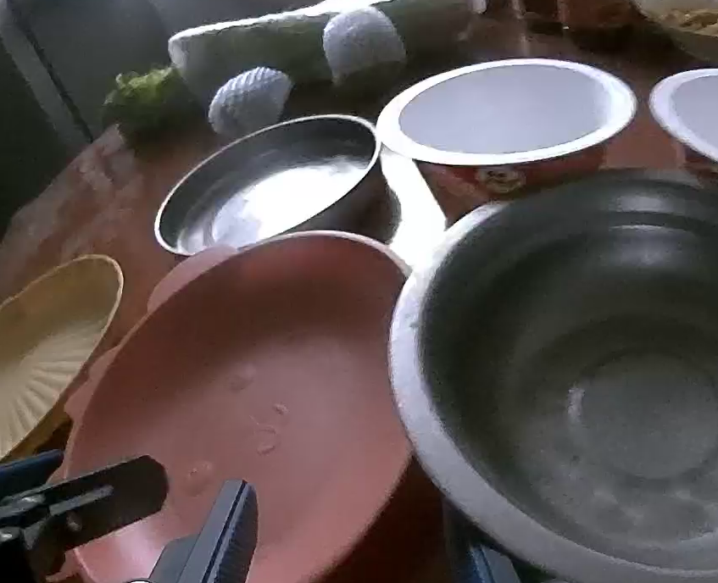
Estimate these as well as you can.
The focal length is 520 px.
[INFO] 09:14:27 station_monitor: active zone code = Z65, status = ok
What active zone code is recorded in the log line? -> Z65
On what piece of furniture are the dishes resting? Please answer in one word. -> Table
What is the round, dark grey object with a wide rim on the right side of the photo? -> A dark grey bowl
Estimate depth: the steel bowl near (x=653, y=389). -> 0.145 metres
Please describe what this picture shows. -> The picture shows several bowls and dishes of different colours on a reddish-brown table, with parts of a gripper visible at the lower edge.
